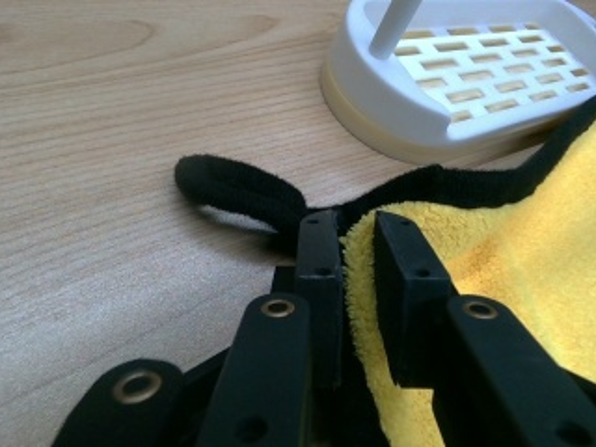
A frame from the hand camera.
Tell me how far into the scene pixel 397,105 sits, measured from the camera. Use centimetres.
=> Roughly 12.8 cm.
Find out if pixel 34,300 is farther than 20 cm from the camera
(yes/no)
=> No.
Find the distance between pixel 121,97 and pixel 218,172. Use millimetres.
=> Roughly 53 mm.
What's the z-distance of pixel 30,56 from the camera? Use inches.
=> Roughly 4.9 in.
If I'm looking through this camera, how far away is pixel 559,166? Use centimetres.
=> Roughly 16.4 cm.
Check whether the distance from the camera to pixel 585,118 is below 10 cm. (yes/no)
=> No.
